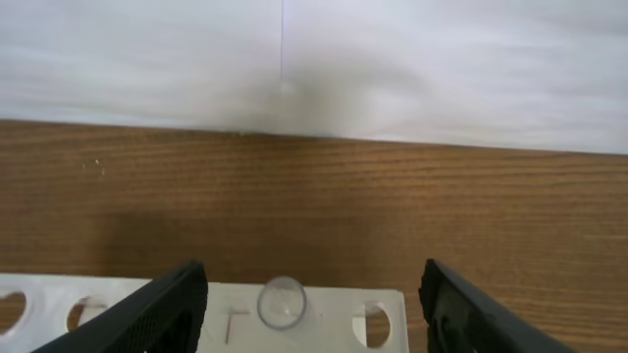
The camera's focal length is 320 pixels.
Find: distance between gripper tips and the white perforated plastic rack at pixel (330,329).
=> About 5.2 centimeters.
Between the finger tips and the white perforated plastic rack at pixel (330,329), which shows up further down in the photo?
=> The white perforated plastic rack at pixel (330,329).
